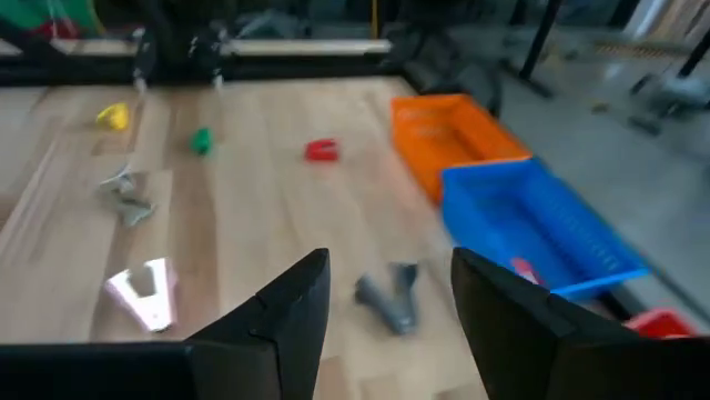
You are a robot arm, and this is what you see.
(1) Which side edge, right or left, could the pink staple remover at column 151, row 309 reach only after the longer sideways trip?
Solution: right
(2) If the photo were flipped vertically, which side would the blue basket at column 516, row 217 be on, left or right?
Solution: right
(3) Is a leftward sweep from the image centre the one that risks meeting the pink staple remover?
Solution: yes
